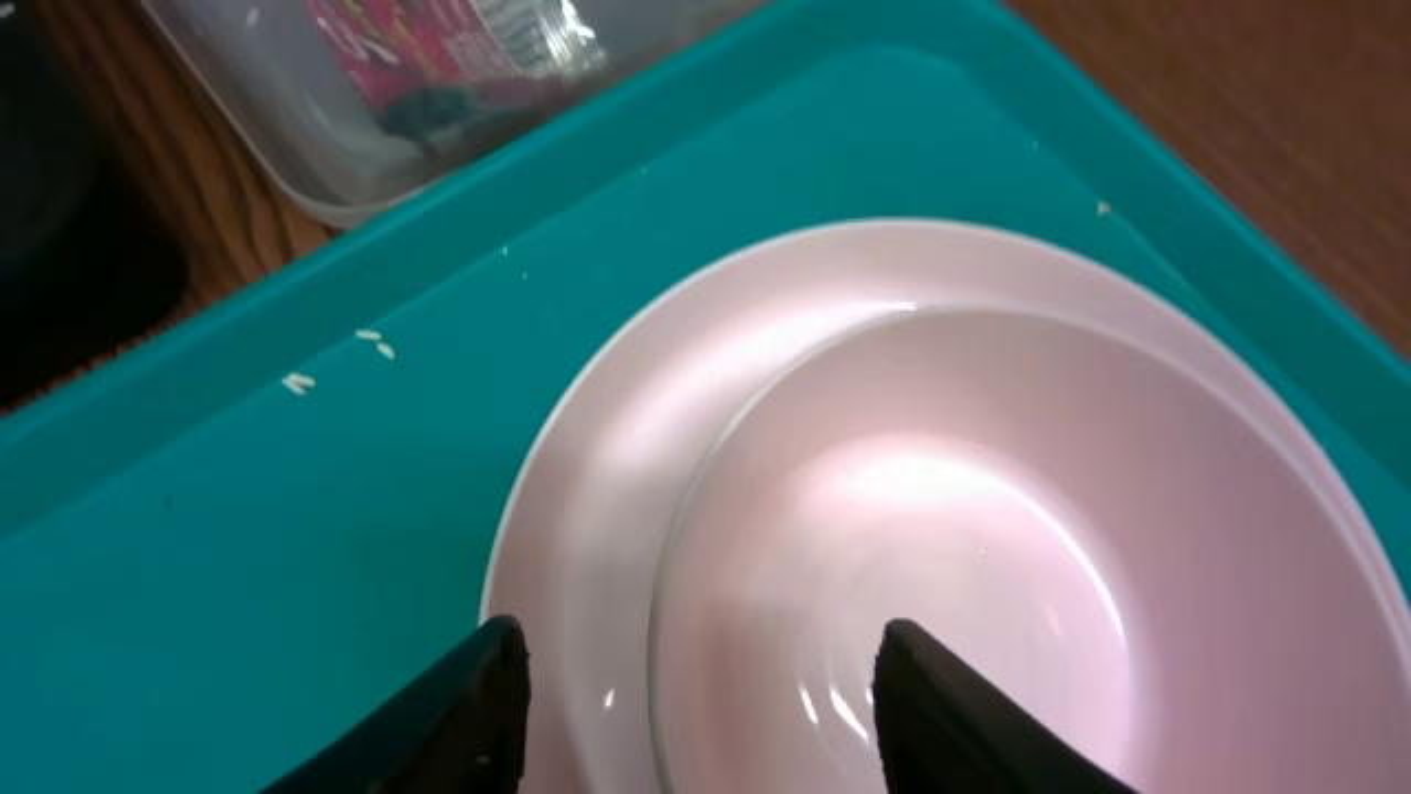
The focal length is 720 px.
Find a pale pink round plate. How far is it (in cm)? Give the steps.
Pixel: (587, 530)
Edge pixels: (508, 507), (1356, 507)
Apparent size = 1356 − 508 = 848 px
Physical size ≈ 18.0 cm
Distance = focal length × physical size / apparent size = 720 × 18.0 / 848 = 15.3 cm
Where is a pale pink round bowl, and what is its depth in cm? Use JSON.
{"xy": [995, 550], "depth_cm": 16.3}
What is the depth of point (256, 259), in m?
0.179
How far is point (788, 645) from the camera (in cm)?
15.4
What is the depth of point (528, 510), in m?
0.139
